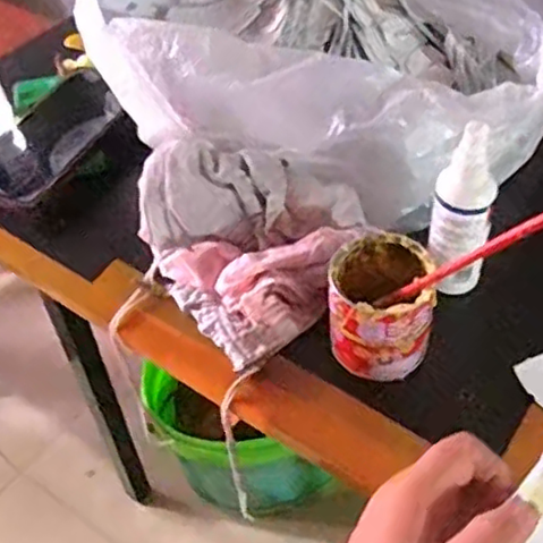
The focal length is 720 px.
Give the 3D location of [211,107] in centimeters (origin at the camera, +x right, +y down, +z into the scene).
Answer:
(-4.2, -11.8, 52.2)

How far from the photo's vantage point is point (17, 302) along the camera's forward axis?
1486mm

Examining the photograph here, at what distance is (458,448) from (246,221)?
0.742 ft

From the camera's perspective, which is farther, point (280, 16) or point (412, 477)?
point (280, 16)

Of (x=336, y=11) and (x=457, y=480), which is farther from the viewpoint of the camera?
(x=336, y=11)

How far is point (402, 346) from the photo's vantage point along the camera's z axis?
42.7 cm

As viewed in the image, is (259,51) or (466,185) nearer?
(466,185)

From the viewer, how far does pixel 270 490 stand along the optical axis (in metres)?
1.018

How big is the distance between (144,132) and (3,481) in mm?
873

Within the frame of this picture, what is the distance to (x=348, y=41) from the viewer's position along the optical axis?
21.93 inches

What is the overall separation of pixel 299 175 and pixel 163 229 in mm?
101

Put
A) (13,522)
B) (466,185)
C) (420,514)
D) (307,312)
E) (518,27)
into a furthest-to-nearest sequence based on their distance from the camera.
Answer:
(13,522) > (518,27) > (307,312) > (466,185) > (420,514)

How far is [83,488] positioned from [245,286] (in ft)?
2.743

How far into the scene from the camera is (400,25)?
591 millimetres

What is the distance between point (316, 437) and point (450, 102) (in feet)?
0.804

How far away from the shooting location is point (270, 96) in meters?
0.519

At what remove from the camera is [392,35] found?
0.579 meters

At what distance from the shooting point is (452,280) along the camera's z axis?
1.606 ft

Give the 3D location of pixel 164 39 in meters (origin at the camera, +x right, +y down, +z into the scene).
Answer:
(-0.078, -0.172, 0.543)

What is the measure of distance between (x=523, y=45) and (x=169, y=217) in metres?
0.300

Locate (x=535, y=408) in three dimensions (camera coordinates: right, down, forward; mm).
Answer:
(162, 84, 432)

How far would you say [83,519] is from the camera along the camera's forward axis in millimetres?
1158

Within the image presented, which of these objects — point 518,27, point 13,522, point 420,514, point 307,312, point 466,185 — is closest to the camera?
point 420,514
